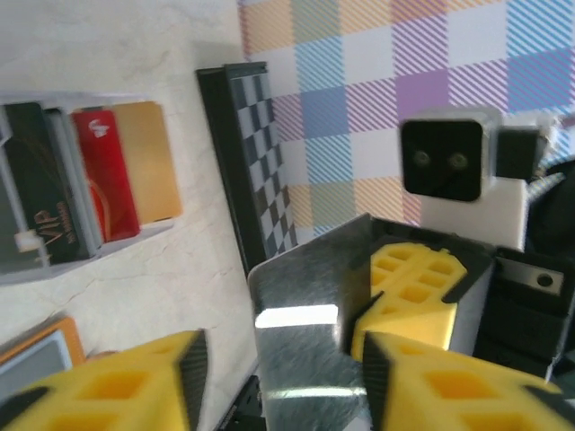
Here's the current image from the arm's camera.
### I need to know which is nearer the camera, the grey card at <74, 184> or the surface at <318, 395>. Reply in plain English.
That's the surface at <318, 395>.

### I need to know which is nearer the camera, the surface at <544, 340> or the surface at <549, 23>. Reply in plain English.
That's the surface at <544, 340>.

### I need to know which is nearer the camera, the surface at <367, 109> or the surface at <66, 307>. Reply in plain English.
That's the surface at <66, 307>.

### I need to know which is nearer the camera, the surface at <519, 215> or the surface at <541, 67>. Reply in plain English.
That's the surface at <519, 215>.

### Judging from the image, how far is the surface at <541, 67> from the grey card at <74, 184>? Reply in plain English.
~69.0 cm

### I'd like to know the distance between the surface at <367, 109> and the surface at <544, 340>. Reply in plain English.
I'd say 56.0 cm.

